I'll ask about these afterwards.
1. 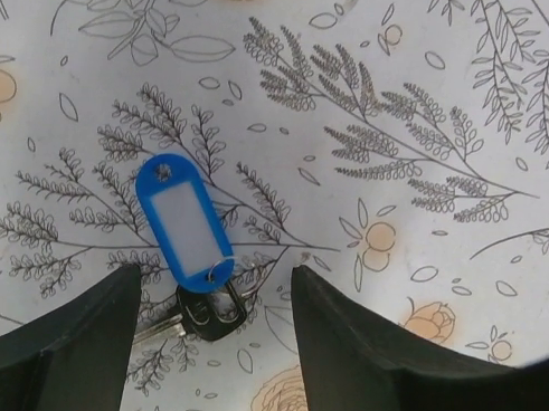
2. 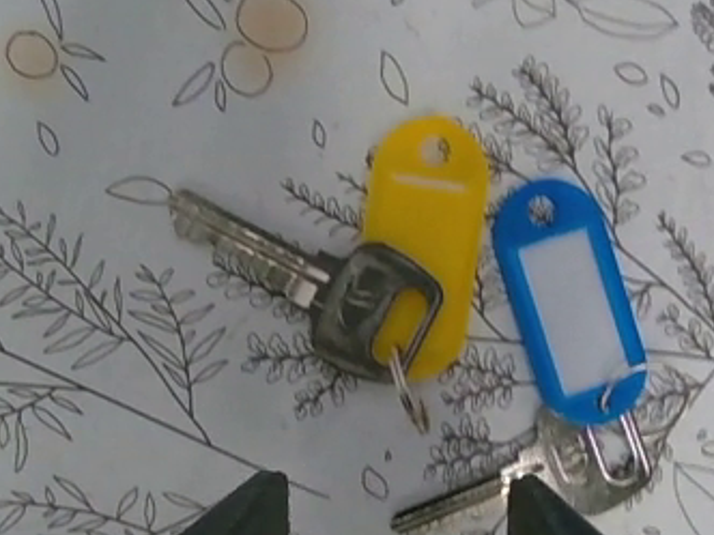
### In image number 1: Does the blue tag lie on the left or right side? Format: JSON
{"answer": "left"}

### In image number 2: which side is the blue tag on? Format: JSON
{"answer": "right"}

